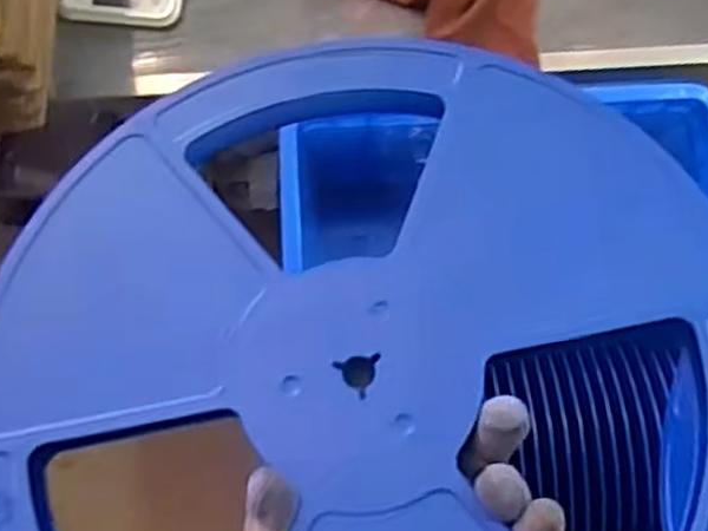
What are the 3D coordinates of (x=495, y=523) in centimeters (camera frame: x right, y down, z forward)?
(5.2, 9.5, 31.2)

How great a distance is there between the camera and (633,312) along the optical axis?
13.42 inches

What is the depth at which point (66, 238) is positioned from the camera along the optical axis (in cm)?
38.3

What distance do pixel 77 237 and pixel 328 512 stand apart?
0.171 meters

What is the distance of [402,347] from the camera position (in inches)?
13.47

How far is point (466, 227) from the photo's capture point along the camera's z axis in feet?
1.180

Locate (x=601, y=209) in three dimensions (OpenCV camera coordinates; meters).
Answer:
(0.106, -0.024, 0.357)

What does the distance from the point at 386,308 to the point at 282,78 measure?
0.401 feet

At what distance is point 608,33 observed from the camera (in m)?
1.012

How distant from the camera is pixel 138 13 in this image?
3.204ft

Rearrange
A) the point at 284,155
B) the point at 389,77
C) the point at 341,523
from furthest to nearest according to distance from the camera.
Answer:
1. the point at 284,155
2. the point at 389,77
3. the point at 341,523

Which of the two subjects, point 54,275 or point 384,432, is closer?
point 384,432

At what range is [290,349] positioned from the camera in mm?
345

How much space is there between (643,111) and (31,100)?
660 mm

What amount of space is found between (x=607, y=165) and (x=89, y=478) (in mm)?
1092

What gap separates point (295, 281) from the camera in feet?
1.166

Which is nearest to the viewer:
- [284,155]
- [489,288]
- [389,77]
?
[489,288]

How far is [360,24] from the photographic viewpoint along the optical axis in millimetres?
995

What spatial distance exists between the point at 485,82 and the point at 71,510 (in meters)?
1.083

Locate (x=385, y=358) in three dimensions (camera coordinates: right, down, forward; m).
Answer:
(0.013, 0.037, 0.341)

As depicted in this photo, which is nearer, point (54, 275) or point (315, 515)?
point (315, 515)

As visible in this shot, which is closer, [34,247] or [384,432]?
[384,432]

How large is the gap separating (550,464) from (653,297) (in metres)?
0.080
